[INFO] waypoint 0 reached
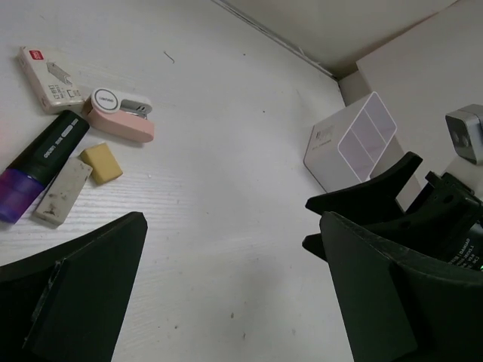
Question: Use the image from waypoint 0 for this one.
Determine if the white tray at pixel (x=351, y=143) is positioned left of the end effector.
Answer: nope

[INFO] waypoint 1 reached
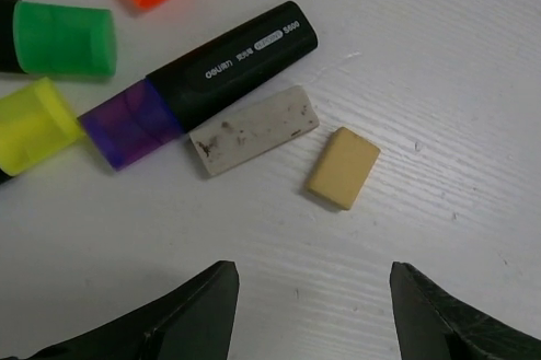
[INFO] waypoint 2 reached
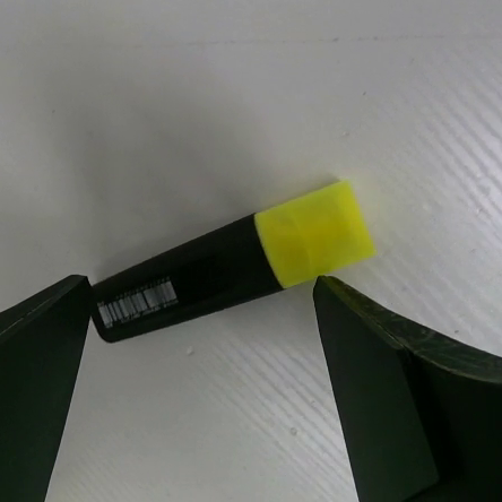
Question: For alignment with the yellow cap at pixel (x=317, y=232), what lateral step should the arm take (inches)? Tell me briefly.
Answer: Just about 1.5 inches to the right.

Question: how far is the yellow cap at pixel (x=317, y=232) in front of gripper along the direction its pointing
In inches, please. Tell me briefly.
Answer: 0.3 inches along the approach axis.

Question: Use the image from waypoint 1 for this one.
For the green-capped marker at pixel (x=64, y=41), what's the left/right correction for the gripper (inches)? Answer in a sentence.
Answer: My estimate is 3.7 inches to the left.

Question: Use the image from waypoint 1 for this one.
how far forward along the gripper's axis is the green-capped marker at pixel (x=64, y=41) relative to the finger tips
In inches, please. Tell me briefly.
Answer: About 2.9 inches along the axis.

